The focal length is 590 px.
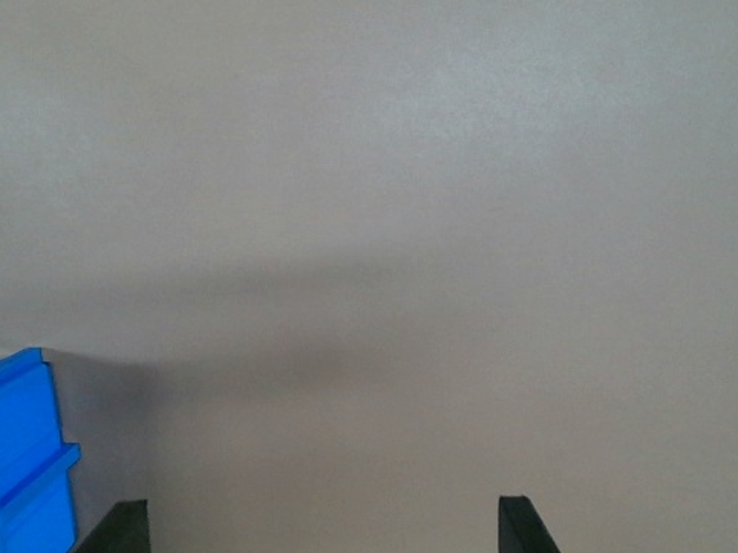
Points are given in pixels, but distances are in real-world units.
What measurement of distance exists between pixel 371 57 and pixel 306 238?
0.18m

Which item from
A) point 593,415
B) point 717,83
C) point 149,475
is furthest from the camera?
point 149,475

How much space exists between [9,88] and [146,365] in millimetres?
314

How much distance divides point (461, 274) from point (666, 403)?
25.5cm

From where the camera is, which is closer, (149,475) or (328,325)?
(328,325)

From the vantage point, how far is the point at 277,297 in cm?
61.8

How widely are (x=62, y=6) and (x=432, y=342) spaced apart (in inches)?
19.50

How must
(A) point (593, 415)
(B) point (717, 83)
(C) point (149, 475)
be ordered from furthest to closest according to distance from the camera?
1. (C) point (149, 475)
2. (A) point (593, 415)
3. (B) point (717, 83)

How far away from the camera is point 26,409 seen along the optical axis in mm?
596

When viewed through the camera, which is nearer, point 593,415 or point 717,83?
point 717,83

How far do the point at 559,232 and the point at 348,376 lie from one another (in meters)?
0.26

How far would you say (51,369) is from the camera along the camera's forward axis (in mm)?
648

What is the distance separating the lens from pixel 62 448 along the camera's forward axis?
2.135 feet

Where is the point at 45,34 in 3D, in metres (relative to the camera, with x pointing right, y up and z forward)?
(-0.319, 0.239, 0.583)

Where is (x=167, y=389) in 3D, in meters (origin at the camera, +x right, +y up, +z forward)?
(-0.221, -0.125, 0.644)

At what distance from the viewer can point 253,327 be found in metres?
0.62

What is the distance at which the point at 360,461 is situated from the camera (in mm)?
645

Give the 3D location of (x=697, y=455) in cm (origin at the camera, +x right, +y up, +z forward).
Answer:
(34.8, -19.0, 62.1)

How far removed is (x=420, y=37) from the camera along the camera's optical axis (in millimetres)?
564

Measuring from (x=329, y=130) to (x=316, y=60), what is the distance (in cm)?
6.7

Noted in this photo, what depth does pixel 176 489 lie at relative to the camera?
2.184 feet

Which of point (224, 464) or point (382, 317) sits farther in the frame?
point (224, 464)

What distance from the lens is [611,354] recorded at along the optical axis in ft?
1.99
